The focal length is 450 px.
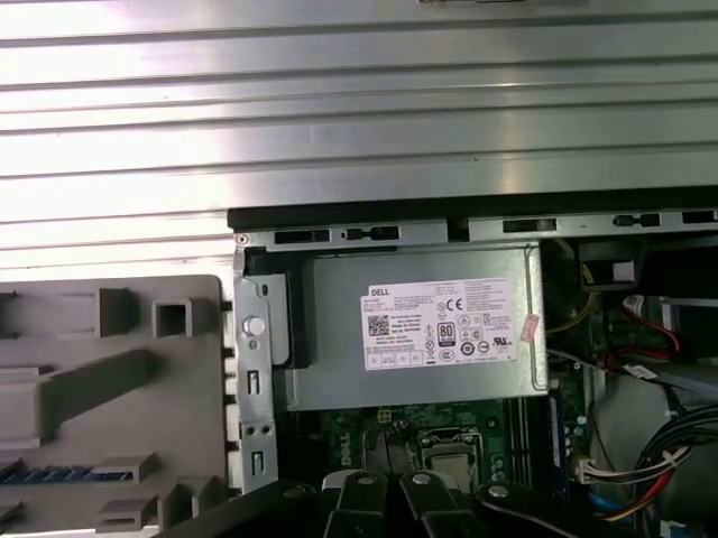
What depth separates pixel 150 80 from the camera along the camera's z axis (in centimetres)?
38.2

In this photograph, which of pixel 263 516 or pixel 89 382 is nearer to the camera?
pixel 263 516

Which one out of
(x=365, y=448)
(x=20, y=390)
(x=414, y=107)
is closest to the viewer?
(x=20, y=390)

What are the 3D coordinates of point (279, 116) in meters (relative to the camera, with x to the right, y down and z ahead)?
(-0.067, -0.137, 0.383)

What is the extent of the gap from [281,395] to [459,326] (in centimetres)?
9.6

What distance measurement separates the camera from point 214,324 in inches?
14.70

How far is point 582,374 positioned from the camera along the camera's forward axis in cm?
36.6

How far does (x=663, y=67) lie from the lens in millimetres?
390

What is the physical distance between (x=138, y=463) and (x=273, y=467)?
0.205 m

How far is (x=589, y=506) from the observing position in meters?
0.339

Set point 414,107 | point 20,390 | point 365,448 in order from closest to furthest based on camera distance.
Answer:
point 20,390 < point 365,448 < point 414,107

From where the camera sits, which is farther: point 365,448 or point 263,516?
point 365,448

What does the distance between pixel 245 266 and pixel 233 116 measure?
22.2 centimetres

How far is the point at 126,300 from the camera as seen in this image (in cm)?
36.8

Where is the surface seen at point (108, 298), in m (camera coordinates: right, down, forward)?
(-0.195, 0.018, 0.345)

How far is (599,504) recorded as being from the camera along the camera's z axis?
335 mm

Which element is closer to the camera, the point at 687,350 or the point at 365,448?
the point at 687,350

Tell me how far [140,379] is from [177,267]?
97mm

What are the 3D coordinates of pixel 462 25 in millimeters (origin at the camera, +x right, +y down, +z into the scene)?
(93, -220, 388)

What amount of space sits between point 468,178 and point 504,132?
5.2 cm

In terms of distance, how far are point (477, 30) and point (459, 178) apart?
0.436 feet

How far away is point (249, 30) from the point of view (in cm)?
38.5

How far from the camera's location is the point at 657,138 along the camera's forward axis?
1.274 ft
